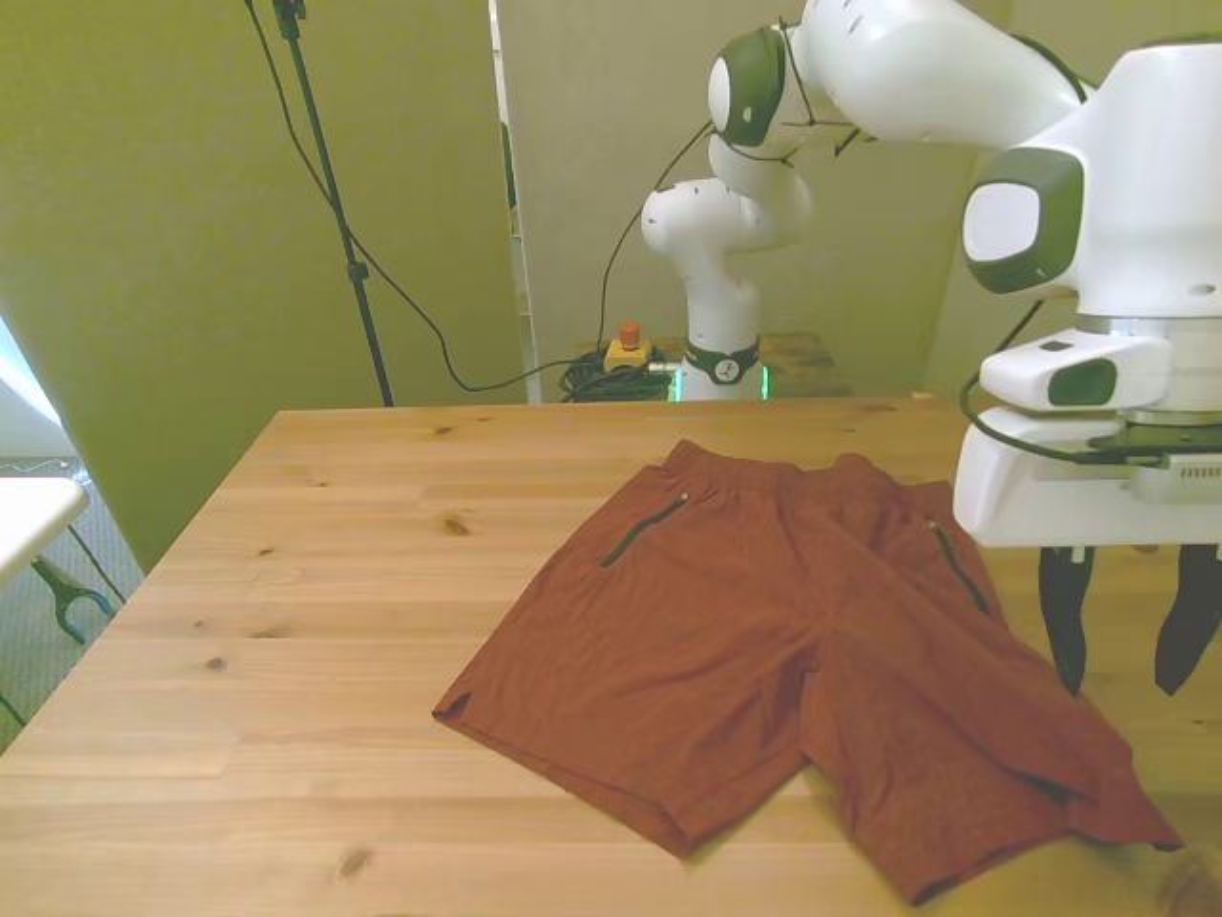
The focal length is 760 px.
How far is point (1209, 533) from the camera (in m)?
0.407
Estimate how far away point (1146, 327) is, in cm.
37.1
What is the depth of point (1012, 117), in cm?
57.1
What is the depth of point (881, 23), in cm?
57.0
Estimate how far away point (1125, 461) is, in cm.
40.3
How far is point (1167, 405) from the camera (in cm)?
38.2
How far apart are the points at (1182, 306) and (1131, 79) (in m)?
0.115
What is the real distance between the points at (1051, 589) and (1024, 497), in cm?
7.2
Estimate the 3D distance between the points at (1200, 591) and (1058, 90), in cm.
36.0
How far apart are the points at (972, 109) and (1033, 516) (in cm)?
34.4
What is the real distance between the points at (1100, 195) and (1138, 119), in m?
0.037
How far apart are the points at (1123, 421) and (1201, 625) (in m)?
0.134
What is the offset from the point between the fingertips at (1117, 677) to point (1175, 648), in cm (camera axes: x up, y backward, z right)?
2.0, 1.3, 2.4
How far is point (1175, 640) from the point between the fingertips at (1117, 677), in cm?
3.7
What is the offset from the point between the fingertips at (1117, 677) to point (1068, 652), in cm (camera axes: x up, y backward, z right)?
1.8, 1.3, -3.7
